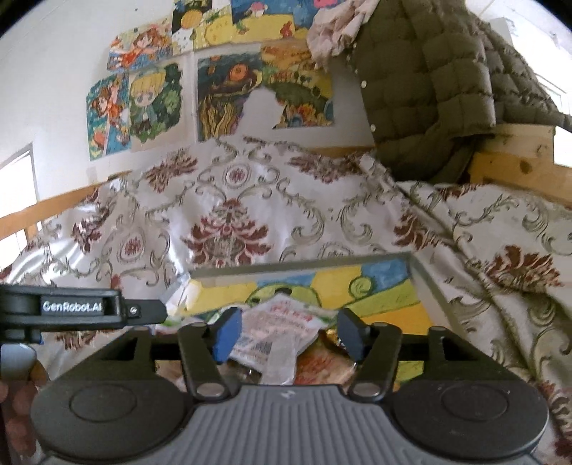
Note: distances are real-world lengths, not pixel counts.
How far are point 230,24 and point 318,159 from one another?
733 millimetres

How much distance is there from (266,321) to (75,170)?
49.19 inches

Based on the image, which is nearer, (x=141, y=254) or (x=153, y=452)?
(x=153, y=452)

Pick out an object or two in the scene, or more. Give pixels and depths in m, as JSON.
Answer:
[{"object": "white barcoded packet", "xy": [282, 328], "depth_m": 0.247}]

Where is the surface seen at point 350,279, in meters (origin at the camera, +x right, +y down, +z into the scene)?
(0.084, 0.042, 0.359)

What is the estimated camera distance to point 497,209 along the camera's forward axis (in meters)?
0.327

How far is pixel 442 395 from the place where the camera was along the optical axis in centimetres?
4.7

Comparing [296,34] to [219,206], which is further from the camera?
[296,34]

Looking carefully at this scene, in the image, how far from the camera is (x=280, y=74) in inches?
33.25

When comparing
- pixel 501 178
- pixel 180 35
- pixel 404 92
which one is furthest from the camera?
pixel 180 35

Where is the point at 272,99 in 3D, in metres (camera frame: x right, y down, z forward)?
(-0.063, -0.557, 0.879)

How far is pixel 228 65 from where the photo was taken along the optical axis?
818 mm

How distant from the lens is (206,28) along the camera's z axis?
74.1 centimetres

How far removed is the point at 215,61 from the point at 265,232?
2.638 feet

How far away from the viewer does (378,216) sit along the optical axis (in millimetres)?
495

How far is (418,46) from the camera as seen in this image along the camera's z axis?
0.450 metres

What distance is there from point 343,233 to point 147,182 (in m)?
0.496

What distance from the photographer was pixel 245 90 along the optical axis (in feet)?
2.824
